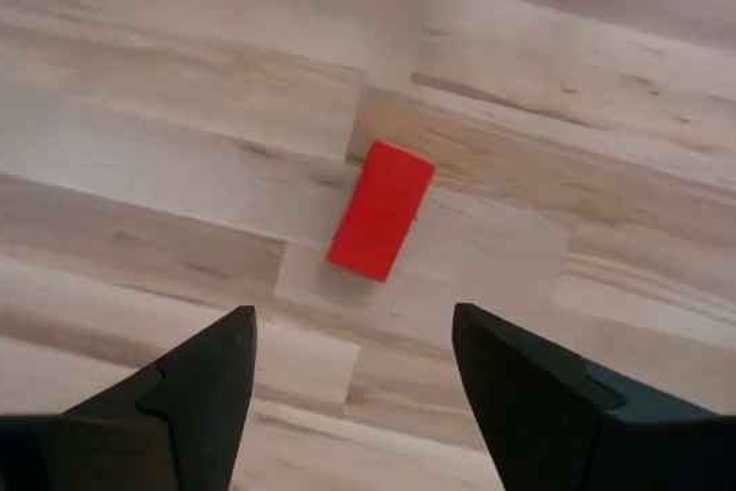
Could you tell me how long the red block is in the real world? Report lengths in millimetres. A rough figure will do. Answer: 61
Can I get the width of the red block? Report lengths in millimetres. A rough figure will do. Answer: 31
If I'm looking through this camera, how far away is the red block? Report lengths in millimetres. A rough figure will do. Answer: 205
